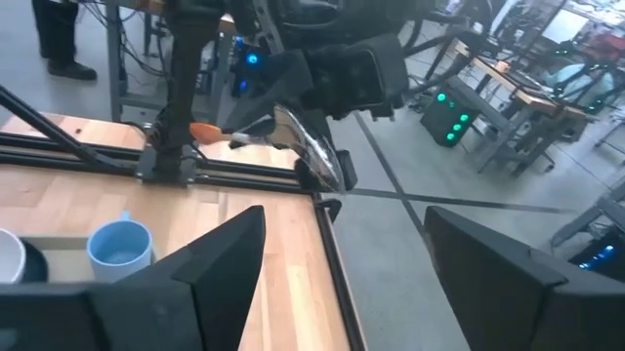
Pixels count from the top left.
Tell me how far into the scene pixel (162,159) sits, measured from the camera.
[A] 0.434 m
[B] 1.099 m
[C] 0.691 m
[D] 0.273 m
C
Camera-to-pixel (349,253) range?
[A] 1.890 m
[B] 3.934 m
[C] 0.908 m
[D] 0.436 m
A
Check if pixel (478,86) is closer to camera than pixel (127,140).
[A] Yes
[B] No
B
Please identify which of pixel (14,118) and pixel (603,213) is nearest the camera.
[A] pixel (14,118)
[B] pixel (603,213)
A
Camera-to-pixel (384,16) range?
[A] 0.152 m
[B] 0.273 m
B
